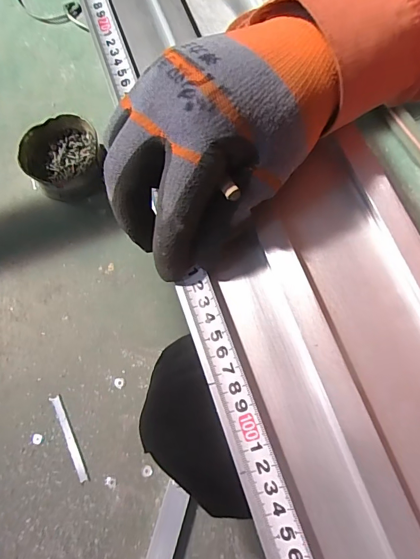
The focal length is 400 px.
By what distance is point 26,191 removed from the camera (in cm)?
90.0

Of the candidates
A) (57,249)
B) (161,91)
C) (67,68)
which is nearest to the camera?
(161,91)

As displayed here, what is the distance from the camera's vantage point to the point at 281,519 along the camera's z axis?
0.615 feet

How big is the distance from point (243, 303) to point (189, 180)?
0.259ft

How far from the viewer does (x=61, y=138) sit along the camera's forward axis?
0.893 meters

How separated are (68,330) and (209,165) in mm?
687

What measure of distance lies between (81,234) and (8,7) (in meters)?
0.797

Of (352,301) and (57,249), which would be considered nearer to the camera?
(352,301)

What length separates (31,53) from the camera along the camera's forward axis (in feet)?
3.496

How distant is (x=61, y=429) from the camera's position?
0.731 meters

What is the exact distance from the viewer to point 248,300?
8.95 inches

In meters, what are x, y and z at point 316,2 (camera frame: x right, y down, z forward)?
(0.050, -0.130, 0.188)

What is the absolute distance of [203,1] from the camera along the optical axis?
0.990 ft

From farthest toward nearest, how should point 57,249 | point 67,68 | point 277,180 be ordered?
1. point 67,68
2. point 57,249
3. point 277,180

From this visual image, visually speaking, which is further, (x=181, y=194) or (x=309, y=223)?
(x=309, y=223)

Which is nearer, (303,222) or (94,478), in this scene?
(303,222)

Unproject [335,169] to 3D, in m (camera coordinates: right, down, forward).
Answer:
(0.077, -0.068, 0.247)

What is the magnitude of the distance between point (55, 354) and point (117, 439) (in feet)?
0.663

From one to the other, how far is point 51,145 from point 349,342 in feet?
2.835

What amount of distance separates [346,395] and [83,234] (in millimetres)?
778

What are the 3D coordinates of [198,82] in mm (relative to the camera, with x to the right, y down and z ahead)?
(-5, -85, 172)

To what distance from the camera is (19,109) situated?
98.5 centimetres

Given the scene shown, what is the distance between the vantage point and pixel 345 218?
9.46 inches
